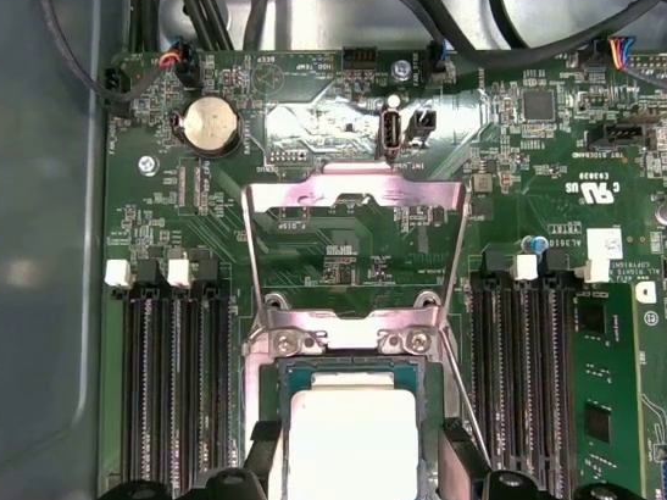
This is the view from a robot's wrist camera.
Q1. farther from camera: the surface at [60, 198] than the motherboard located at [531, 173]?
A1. No.

